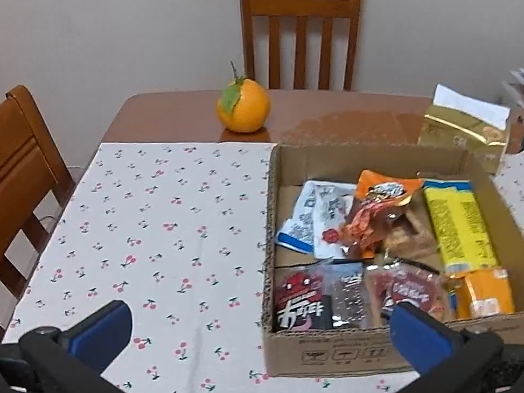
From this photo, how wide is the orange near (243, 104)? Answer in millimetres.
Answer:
74 millimetres or so.
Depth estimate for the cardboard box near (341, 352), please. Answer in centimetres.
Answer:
Its depth is about 28.8 centimetres.
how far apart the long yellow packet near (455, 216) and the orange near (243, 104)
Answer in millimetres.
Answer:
That's roughly 326 millimetres.
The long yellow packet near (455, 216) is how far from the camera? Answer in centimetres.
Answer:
I'd estimate 40.8 centimetres.
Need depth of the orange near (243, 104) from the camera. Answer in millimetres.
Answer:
The camera is 561 millimetres from the orange near (243, 104).
